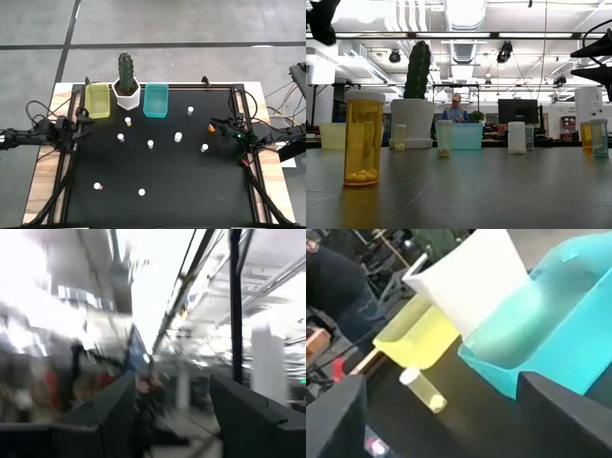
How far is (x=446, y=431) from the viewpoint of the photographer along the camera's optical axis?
470mm

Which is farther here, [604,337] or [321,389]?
[321,389]

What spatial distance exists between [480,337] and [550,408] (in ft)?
1.178

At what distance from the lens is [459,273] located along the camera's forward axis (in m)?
0.476

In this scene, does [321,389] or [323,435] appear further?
[321,389]

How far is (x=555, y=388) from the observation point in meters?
0.098

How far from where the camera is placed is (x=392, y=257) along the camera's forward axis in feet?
15.100

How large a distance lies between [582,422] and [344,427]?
44 millimetres

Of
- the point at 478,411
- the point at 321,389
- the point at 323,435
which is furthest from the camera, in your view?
the point at 321,389

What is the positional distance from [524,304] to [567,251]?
0.075 m

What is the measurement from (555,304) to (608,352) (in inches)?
4.74

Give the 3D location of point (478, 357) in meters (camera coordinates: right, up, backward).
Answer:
(0.019, -0.014, -0.449)

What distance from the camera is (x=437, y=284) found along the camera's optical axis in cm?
48.2

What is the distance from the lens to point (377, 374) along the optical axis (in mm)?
750

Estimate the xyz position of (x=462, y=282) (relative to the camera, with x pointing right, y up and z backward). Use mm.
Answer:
(2, 70, -482)

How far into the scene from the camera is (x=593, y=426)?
0.079 meters

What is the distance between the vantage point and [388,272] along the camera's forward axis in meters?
4.674

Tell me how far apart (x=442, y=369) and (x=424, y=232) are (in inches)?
7.90

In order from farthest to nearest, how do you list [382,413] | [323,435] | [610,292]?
[382,413] → [610,292] → [323,435]

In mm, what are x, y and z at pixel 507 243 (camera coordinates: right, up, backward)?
(55, 117, -497)

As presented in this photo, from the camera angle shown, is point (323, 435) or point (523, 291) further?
point (523, 291)

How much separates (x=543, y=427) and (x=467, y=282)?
398 millimetres

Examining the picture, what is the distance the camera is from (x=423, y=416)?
531 millimetres
